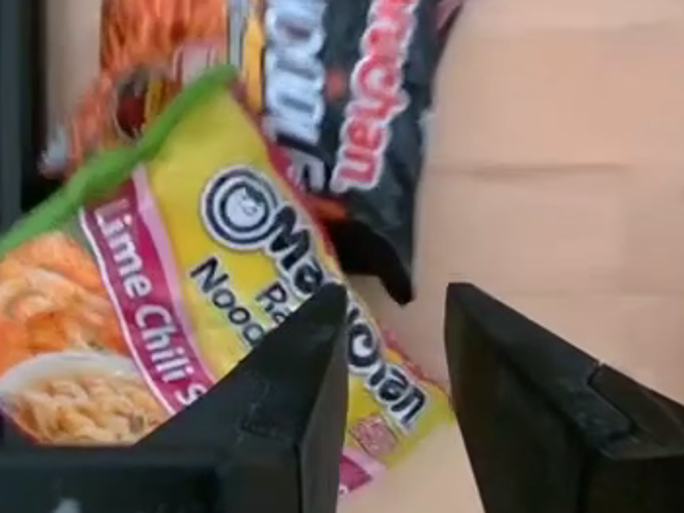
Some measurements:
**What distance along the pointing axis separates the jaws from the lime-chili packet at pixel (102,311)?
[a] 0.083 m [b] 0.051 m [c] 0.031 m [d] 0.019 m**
[b] 0.051 m

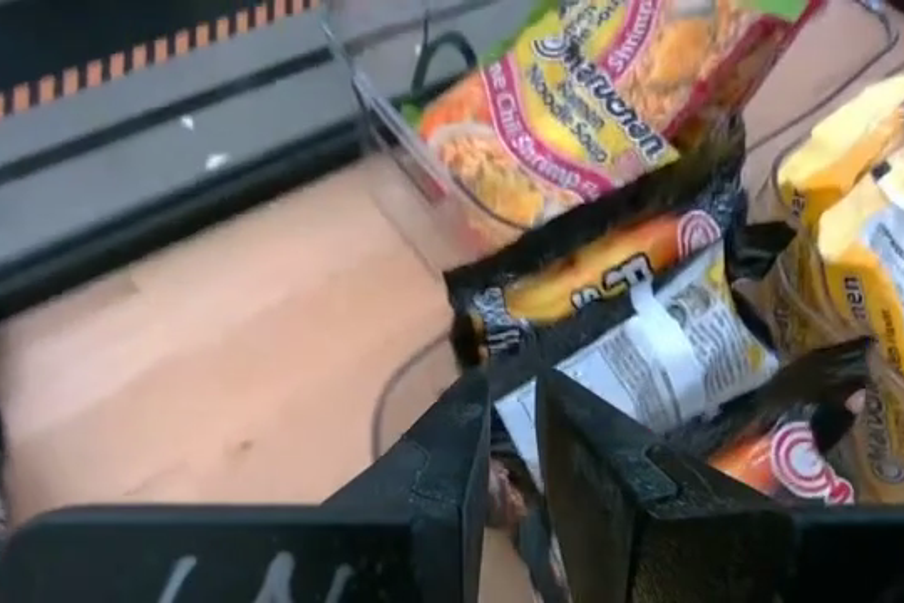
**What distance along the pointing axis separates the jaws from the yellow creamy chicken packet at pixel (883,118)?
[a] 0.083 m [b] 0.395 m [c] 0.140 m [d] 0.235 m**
[c] 0.140 m

